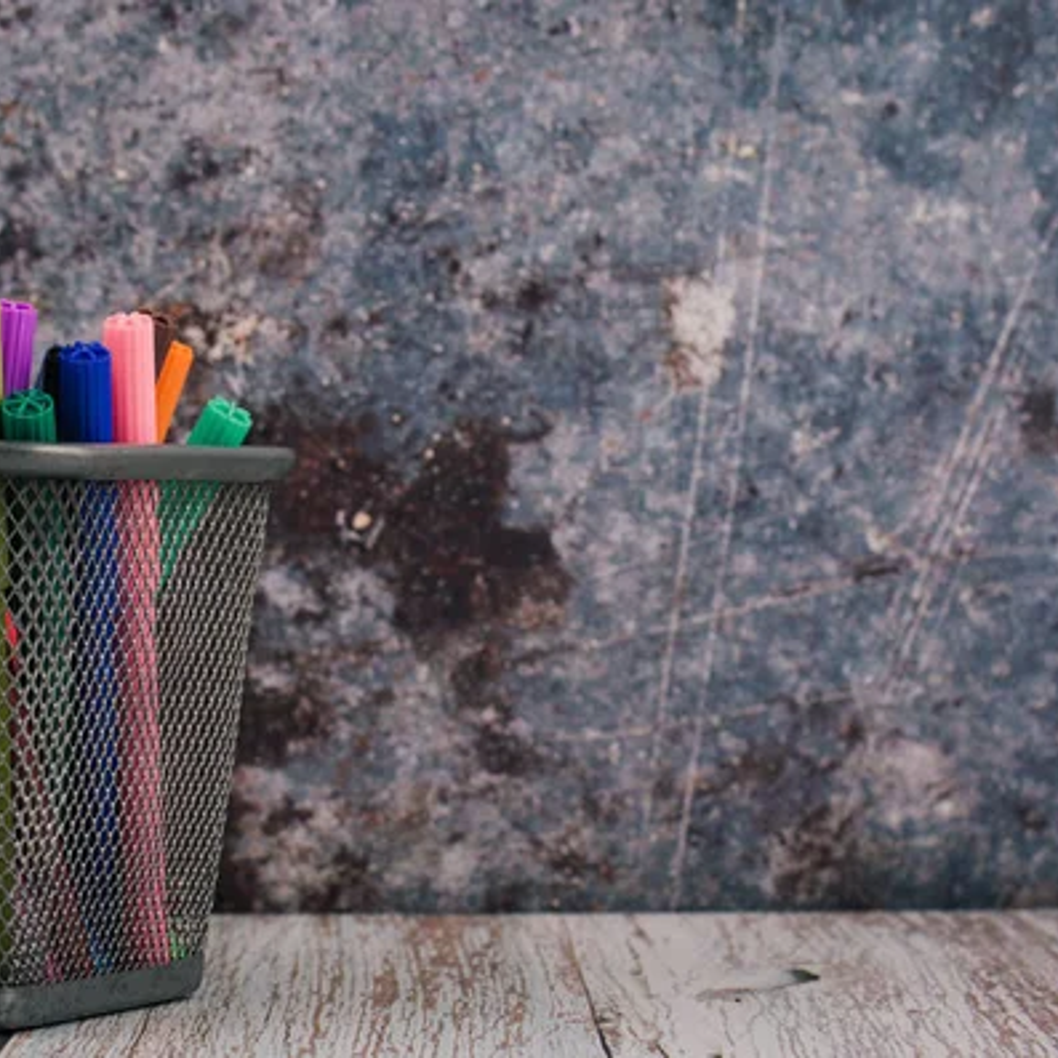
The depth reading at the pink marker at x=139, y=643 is 47 cm.
